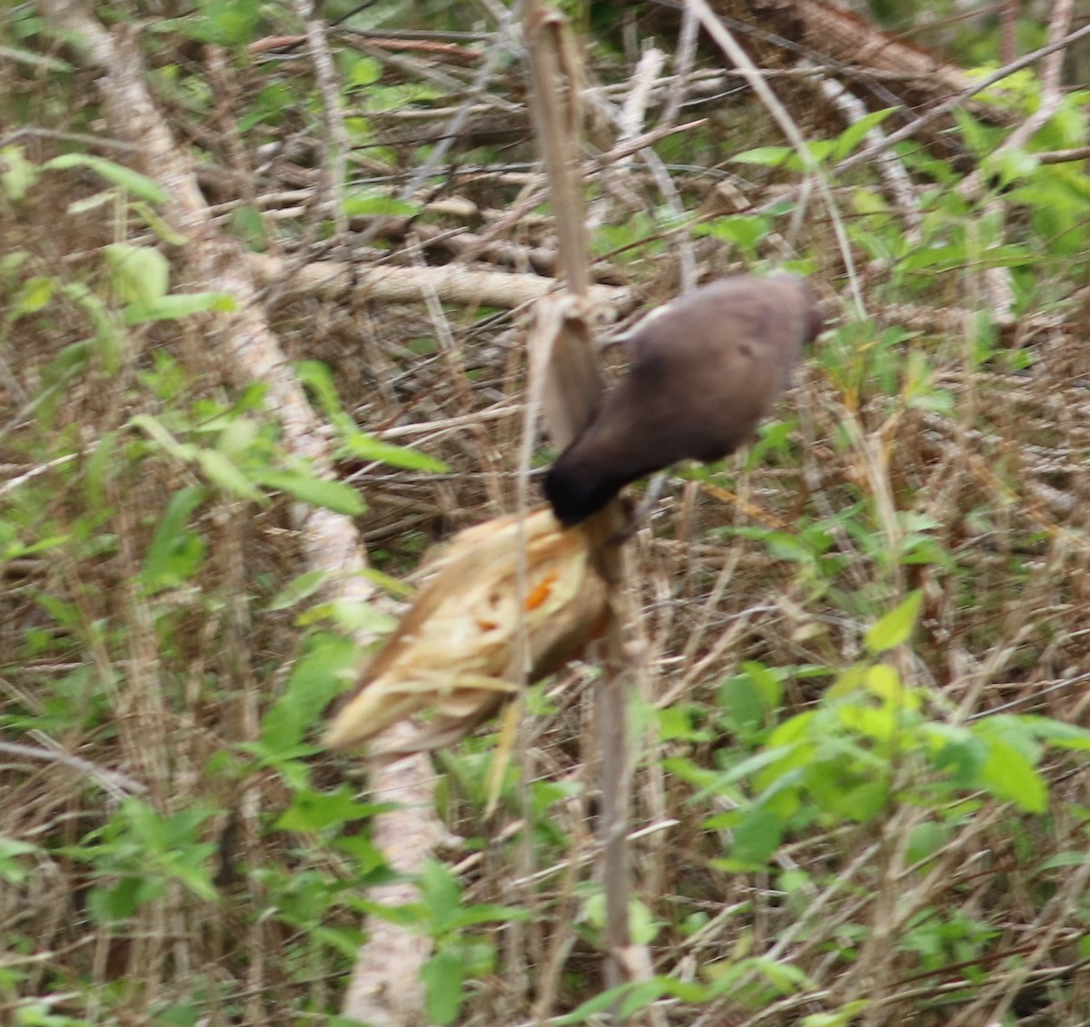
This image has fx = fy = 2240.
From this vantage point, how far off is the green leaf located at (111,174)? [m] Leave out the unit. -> 1.70
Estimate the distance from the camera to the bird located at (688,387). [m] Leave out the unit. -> 1.28
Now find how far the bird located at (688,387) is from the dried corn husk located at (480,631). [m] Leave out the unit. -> 0.19
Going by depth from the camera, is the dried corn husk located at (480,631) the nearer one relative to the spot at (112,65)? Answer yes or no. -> yes
